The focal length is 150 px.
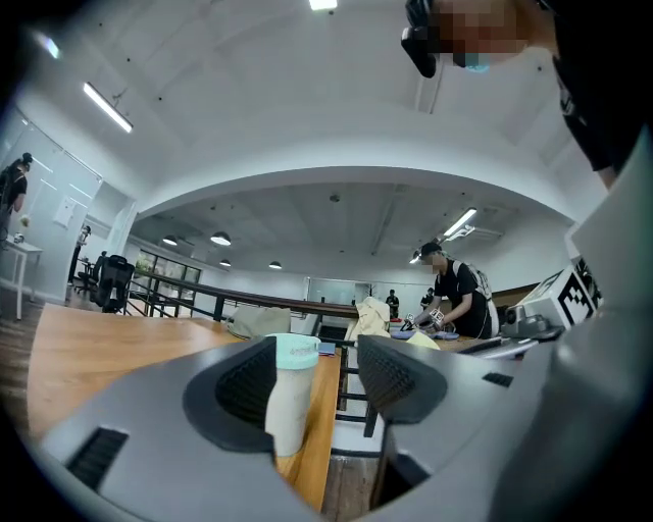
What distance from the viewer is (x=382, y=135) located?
1302 mm

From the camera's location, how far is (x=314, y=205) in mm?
3682

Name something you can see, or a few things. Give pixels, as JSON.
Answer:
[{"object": "container", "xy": [289, 400]}]

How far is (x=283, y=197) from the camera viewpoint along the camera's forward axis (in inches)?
135.26

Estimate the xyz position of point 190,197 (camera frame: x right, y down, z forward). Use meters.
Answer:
(-1.898, -0.908, 1.664)

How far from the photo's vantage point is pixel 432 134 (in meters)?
1.219

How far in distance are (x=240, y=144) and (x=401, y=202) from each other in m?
3.280

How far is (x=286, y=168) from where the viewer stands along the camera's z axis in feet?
4.273

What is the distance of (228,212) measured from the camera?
396.1 cm

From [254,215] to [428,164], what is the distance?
4318 mm

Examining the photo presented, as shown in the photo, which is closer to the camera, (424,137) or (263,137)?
(424,137)

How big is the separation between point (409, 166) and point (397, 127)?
0.754 metres

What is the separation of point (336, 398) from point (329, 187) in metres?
3.384

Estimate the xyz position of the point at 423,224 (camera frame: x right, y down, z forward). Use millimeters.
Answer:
(2708, -1006, 3733)

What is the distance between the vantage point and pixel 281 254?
5.774 metres

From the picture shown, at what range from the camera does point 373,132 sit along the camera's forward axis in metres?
1.337

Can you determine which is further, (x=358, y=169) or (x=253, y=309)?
(x=358, y=169)

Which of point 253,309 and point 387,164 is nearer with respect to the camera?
point 253,309
